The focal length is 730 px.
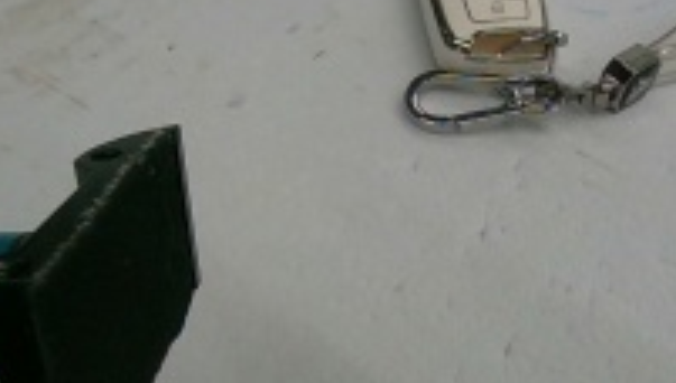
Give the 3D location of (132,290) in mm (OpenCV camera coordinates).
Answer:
(-25, 12, 94)

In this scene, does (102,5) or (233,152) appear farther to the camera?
(102,5)

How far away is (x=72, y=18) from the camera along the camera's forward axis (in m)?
0.23

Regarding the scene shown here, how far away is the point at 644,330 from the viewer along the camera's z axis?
0.541ft

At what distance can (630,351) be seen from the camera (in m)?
0.16

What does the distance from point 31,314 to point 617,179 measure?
0.16m

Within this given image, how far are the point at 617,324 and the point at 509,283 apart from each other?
0.03 m

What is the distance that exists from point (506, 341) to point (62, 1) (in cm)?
17.4

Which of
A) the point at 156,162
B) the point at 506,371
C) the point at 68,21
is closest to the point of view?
the point at 156,162

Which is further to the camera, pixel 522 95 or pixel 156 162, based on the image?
pixel 522 95

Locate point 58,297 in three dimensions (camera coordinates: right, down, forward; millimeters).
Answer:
(-28, 11, 77)

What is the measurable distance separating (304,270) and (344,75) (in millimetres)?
72

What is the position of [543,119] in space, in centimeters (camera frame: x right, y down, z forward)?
(6.1, -2.1, 21.1)

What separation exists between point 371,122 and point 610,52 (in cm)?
8.7

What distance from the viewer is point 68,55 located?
0.732 ft

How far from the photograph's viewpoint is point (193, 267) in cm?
11.7

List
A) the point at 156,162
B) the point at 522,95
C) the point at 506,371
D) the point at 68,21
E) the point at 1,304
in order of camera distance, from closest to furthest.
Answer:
1. the point at 1,304
2. the point at 156,162
3. the point at 506,371
4. the point at 522,95
5. the point at 68,21

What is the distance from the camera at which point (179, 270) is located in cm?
10.9

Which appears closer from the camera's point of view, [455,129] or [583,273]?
[583,273]

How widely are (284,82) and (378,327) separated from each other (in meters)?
0.09

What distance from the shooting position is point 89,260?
0.274 ft

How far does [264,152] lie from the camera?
200mm

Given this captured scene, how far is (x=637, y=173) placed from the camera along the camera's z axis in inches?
7.80
